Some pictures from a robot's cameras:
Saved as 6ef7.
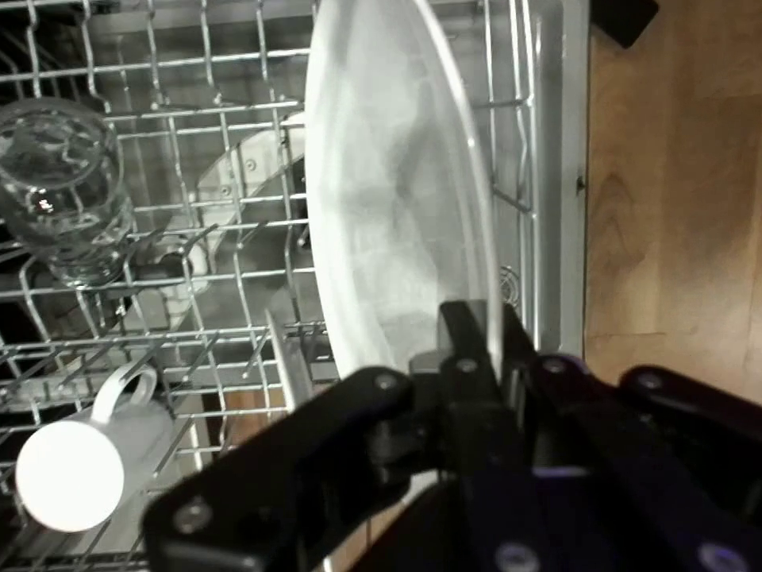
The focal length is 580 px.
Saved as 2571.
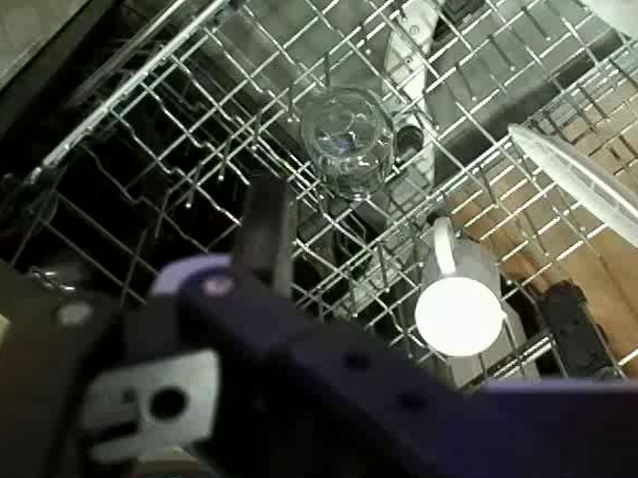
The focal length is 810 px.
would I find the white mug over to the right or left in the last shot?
Right
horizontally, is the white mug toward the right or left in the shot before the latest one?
Left
